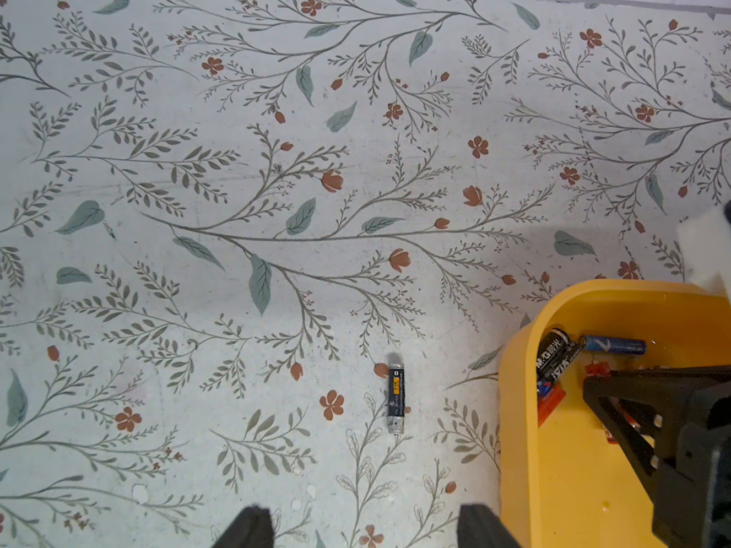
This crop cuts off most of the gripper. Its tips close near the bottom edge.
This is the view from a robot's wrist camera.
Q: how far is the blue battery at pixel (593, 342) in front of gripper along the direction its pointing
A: About 15.2 centimetres
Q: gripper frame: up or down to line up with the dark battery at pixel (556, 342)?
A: Down
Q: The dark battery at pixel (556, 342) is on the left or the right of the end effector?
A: Right
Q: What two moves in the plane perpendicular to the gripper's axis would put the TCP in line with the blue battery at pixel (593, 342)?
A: Right 14.7 centimetres, down 4.0 centimetres
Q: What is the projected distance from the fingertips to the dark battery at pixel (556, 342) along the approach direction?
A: About 14.7 centimetres
